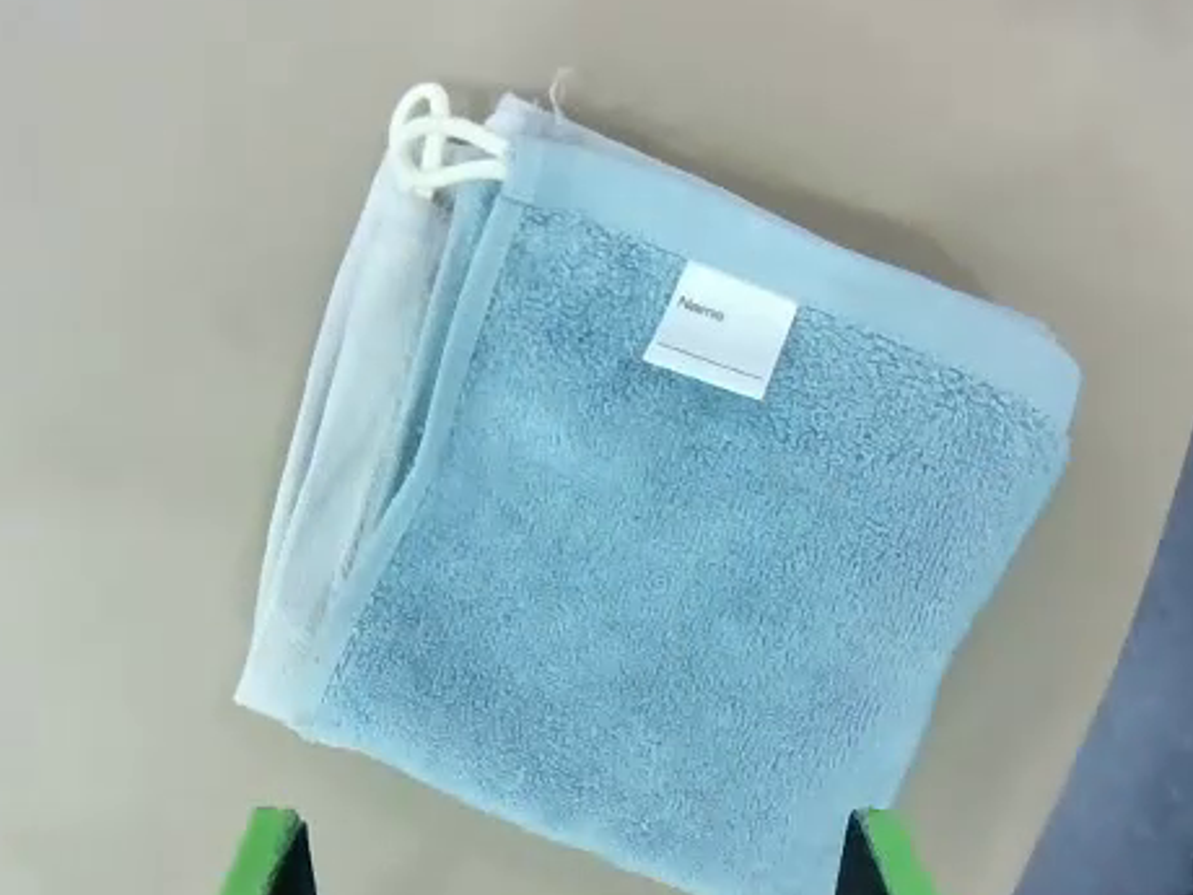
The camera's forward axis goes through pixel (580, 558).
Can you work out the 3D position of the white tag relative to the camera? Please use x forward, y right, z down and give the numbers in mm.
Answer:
(241, 36, -60)
